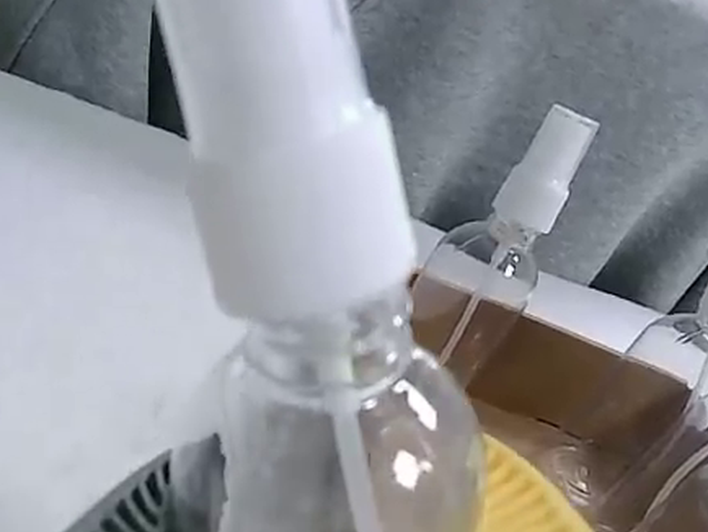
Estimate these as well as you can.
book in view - N.
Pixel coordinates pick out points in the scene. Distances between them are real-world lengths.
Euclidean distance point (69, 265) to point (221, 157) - 192 millimetres.
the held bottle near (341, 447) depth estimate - 108 millimetres.
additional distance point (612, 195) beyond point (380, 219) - 308 millimetres.
